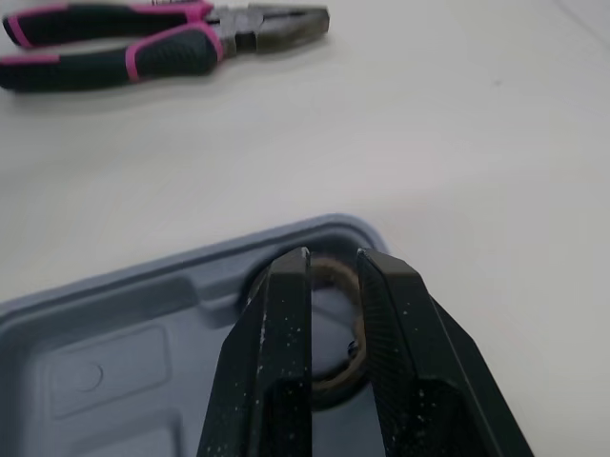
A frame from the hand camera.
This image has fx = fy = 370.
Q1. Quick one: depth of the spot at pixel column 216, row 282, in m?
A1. 0.118 m

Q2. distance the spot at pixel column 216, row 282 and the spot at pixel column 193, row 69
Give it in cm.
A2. 11.6 cm

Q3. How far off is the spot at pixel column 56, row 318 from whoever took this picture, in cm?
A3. 11.1 cm

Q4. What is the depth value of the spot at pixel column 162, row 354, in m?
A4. 0.116 m

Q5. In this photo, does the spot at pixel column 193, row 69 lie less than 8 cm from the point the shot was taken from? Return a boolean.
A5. false

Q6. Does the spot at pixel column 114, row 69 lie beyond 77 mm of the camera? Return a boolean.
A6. true

